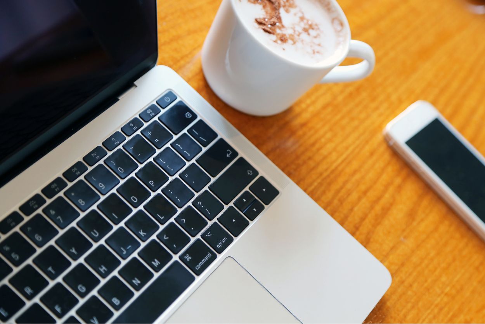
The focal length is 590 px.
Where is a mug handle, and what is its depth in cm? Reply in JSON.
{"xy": [354, 68], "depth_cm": 43.6}
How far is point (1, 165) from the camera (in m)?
0.38
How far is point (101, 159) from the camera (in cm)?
39.9
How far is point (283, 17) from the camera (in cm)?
41.8
